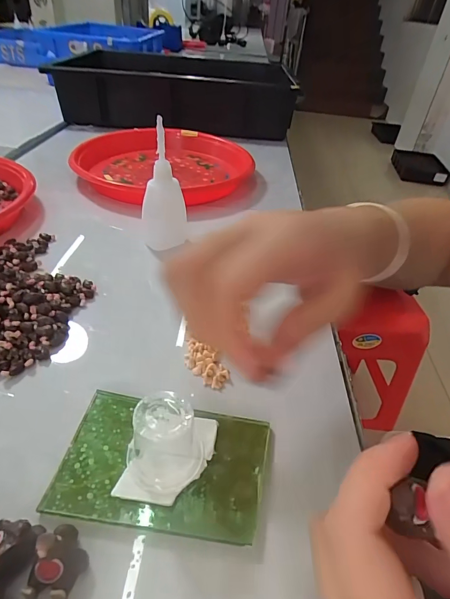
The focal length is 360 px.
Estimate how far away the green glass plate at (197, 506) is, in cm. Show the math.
Edge pixels: (67, 449), (263, 487)
Physical span: about 10.5 cm
Span in the image = sqrt((263 - 67)^2 + (487 - 449)^2) = 200 px
Distance from the camera = focal length * physical span / span in the image = 360 * 10.5 / 200 = 18.9 cm
